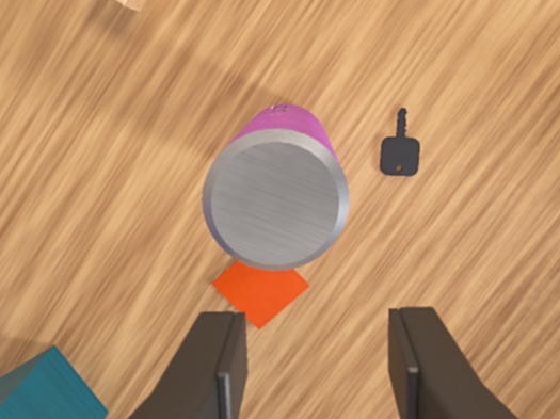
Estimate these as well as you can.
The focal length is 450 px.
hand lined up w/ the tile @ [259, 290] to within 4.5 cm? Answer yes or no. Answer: no
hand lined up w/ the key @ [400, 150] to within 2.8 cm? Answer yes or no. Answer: no
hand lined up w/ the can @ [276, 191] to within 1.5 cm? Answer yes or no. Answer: no
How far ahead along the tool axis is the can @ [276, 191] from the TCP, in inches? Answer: 2.2 in
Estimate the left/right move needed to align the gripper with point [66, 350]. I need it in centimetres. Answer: left 16.8 cm
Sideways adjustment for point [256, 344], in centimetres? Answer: left 4.1 cm
